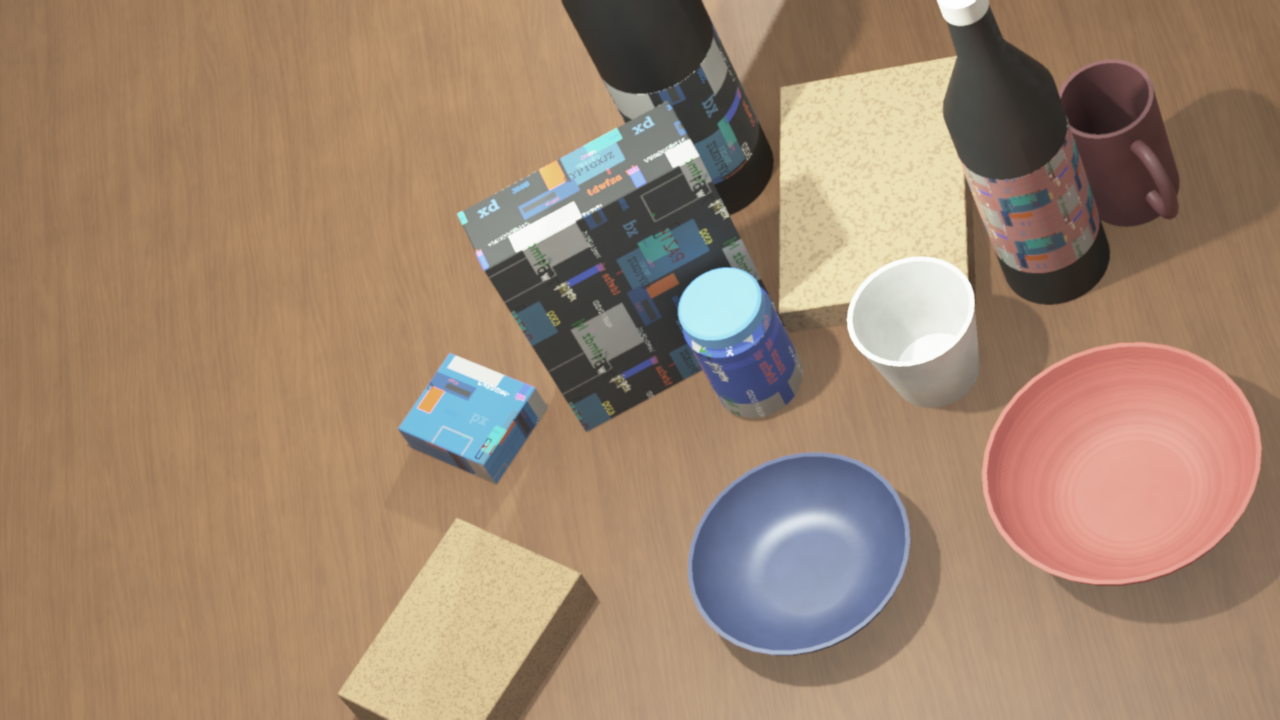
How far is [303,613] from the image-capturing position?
214.2 centimetres

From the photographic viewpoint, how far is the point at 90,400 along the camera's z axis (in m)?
2.316

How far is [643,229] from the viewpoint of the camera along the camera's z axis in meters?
2.013

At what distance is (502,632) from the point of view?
2.034 meters

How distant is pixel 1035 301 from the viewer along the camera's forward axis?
208.5cm

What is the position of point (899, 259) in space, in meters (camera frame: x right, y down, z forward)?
(0.183, -0.071, 2.111)

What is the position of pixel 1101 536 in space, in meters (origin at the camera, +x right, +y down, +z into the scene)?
(0.303, 0.116, 1.967)

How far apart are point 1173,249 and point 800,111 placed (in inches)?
12.02

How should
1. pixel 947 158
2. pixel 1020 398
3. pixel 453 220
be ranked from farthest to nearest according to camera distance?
pixel 453 220
pixel 947 158
pixel 1020 398

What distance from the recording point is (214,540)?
7.228 feet

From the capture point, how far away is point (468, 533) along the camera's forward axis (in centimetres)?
208.8

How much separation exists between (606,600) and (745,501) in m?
0.119

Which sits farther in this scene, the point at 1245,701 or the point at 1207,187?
the point at 1207,187

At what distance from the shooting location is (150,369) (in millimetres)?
2314

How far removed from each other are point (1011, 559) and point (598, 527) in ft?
0.984

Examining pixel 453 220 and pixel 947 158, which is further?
pixel 453 220

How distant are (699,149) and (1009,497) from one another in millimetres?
358
